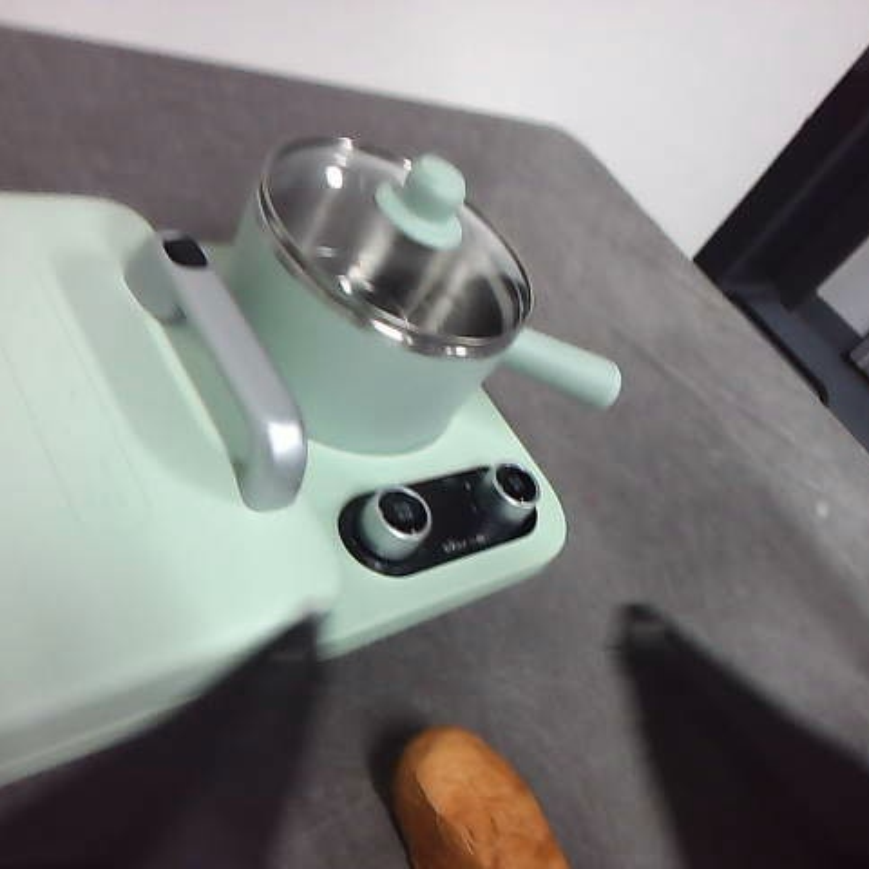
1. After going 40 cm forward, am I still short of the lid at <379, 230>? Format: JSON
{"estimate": false}
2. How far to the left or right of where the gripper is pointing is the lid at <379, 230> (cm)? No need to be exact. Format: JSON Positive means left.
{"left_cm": 5}
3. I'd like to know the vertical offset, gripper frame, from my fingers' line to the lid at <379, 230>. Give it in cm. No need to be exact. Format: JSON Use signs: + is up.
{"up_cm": 2}
